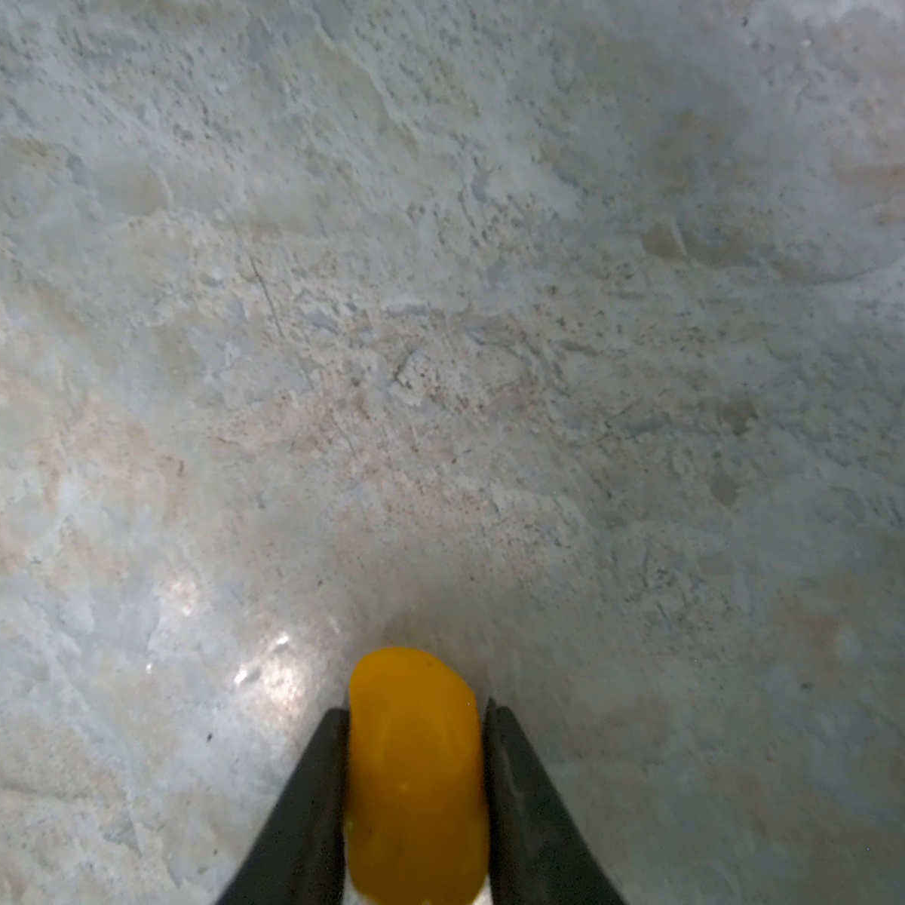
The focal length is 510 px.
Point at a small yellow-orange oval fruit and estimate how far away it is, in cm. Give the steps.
Pixel: (415, 812)
Endpoints: (347, 776), (482, 776)
Size in the image = 482 - 347 = 135 px
Real size ≈ 2.2 cm
Depth = focal length · real size / size in the image = 510 · 2.2 / 135 = 8.3 cm
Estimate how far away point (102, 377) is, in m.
0.107
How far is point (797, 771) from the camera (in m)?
0.094
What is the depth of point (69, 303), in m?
0.108
